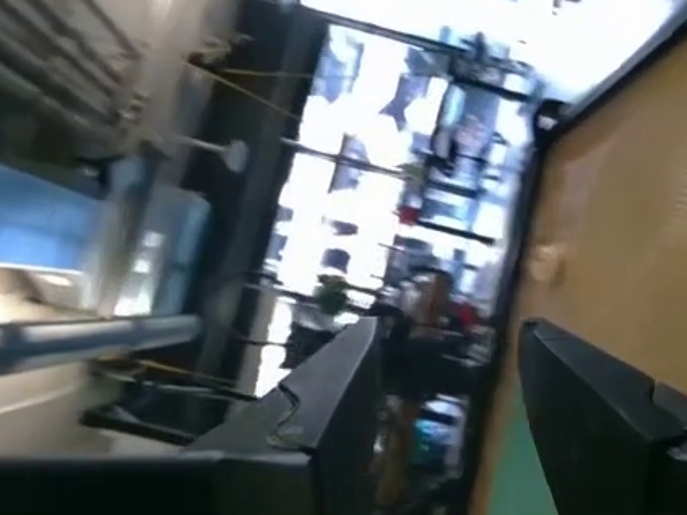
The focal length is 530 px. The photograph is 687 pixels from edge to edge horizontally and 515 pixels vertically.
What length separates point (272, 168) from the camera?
4638mm

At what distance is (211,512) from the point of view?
0.114 feet

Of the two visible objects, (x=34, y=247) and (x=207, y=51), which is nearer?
(x=34, y=247)

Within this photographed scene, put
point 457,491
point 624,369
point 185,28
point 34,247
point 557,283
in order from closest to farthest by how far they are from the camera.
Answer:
point 624,369 < point 557,283 < point 457,491 < point 34,247 < point 185,28

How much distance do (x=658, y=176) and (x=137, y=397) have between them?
4247mm

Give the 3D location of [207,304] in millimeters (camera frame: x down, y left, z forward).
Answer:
(391, 1113, 4548)

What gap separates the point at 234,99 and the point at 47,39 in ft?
5.502

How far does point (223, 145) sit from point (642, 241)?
457.9cm

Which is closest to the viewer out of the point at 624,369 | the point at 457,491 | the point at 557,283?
the point at 624,369

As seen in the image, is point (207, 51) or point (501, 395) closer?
point (501, 395)

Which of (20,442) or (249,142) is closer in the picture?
(20,442)

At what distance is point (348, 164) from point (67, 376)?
258.8 centimetres

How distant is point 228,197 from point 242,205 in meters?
0.144

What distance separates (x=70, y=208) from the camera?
11.805ft

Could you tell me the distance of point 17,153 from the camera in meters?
3.199

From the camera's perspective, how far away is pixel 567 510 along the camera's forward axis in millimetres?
80

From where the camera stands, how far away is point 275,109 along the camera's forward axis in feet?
15.389

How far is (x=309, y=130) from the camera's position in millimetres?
4657

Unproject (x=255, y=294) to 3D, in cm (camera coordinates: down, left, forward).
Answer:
(31.1, 71.3, 451.3)

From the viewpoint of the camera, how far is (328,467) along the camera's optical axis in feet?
0.207

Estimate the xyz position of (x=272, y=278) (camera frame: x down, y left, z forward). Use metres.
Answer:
(0.176, 0.578, 4.494)

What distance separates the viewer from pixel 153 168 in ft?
13.849

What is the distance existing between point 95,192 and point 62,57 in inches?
33.74
